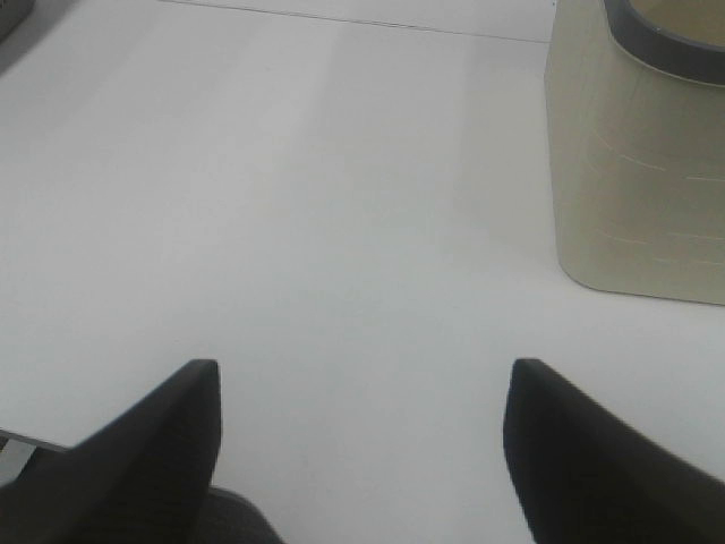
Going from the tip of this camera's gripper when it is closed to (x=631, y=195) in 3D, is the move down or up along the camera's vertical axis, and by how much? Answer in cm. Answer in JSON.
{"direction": "up", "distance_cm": 6.6}

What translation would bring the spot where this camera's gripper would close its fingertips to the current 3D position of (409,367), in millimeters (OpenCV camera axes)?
(32, 49, 274)

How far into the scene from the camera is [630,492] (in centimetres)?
7.3

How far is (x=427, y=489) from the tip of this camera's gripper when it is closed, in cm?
25.1

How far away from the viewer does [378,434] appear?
36.5 cm

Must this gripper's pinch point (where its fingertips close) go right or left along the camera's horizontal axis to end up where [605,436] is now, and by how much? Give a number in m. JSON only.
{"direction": "right", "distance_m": 0.036}

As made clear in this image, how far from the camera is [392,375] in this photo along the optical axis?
391 mm

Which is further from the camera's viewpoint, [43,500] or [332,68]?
[332,68]

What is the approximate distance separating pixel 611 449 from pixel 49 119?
0.627 m

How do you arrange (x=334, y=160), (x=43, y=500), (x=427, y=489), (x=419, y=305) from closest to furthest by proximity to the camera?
(x=43, y=500) < (x=427, y=489) < (x=419, y=305) < (x=334, y=160)

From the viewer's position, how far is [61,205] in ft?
1.639

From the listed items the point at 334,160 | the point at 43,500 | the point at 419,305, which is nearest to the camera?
the point at 43,500

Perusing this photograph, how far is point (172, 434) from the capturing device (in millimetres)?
93

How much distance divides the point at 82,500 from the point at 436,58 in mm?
630

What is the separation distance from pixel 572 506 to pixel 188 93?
59.2 cm

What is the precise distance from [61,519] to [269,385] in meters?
0.332

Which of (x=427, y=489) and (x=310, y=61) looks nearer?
(x=427, y=489)

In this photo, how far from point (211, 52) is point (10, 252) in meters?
0.313

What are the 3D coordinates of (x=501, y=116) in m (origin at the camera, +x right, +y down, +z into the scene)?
(0.139, -0.137, 0.570)

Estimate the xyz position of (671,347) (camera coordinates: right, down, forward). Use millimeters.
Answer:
(216, 66, 401)

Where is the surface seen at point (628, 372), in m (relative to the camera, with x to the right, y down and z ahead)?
(0.181, 0.082, 0.389)

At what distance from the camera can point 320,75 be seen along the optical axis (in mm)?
617

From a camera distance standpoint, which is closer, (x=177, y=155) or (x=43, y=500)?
(x=43, y=500)

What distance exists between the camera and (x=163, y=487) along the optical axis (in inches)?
3.52

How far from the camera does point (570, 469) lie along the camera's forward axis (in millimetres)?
91

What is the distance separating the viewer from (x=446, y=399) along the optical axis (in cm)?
37.9

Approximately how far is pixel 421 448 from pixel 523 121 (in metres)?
0.347
